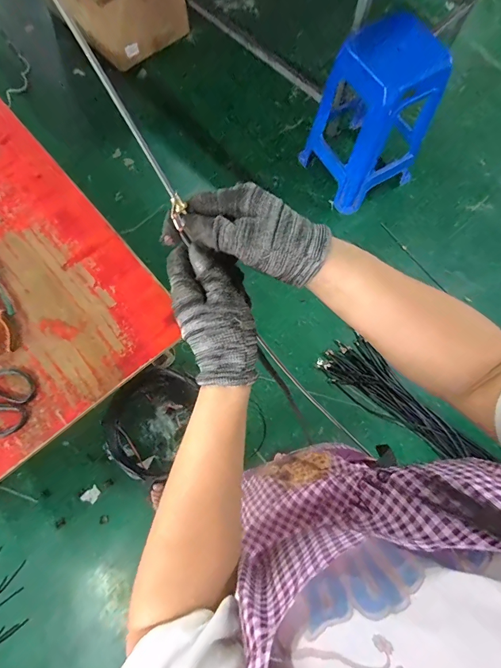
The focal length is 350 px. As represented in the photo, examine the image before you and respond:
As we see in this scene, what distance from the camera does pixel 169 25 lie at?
1.843 metres

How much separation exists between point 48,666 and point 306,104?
250.1 cm

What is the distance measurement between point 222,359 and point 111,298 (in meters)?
0.517

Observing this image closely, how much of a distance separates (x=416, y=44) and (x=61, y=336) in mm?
1402

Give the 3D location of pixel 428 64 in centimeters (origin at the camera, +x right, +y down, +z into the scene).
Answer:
(59.7, -90.6, 119.2)

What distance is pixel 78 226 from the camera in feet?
2.469

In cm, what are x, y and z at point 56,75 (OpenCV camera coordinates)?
(-102.0, -136.4, 187.5)

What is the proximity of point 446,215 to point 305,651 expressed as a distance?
5.948 feet

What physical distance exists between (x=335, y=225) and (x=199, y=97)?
92.7 cm

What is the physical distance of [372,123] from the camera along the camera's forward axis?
1.301 m

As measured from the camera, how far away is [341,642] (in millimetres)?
186

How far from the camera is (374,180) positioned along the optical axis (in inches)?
59.86

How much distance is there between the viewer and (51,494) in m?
1.274

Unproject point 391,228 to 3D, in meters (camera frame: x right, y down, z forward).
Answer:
(0.614, -0.459, 1.536)

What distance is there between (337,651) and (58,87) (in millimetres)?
2507

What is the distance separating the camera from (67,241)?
2.435 feet

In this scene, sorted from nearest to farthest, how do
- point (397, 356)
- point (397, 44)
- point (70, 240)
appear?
1. point (397, 356)
2. point (70, 240)
3. point (397, 44)

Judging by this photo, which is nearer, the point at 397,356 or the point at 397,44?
the point at 397,356

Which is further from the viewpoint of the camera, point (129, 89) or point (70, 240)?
point (129, 89)

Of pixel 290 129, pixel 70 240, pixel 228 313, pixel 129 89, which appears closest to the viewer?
pixel 228 313

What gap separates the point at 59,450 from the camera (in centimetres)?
125.8

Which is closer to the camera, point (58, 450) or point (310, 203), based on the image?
point (58, 450)

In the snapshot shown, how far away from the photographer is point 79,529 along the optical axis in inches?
51.94
